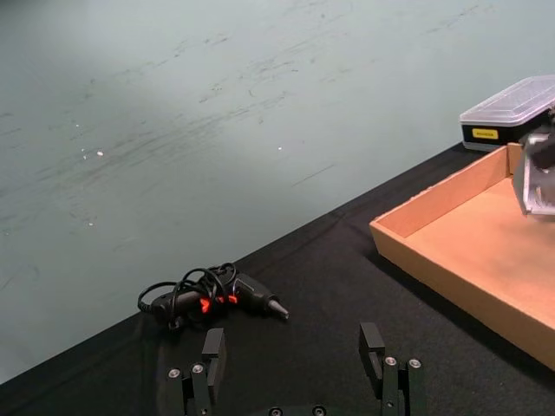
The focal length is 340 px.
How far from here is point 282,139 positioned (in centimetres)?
72.2

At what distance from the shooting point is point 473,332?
248mm

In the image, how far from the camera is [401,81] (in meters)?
0.766

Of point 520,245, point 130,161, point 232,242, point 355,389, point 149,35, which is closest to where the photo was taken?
point 355,389

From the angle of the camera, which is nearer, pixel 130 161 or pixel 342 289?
pixel 342 289

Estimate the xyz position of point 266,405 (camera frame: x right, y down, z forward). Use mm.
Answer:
(-9, 153, 257)

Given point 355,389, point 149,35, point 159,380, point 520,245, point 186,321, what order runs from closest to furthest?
point 355,389, point 520,245, point 159,380, point 186,321, point 149,35

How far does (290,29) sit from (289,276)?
1.643 feet

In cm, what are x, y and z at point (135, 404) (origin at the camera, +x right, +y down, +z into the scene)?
(-12.9, 18.1, 30.5)

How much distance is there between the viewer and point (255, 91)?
0.676 meters

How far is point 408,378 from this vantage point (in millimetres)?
146

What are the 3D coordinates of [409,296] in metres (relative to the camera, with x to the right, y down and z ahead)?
(0.116, 0.083, 0.301)

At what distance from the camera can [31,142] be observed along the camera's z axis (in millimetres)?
591

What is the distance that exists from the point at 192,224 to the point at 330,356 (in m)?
0.503

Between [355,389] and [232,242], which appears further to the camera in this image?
[232,242]

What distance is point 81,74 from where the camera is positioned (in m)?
0.582

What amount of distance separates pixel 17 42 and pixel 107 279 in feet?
1.471

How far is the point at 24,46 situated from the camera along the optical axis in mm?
549

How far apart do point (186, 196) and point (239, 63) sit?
0.281 meters

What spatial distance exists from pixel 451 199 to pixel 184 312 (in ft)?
1.035

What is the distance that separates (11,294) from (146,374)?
0.501 meters

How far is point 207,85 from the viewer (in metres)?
0.646

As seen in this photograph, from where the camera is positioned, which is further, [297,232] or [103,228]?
[103,228]
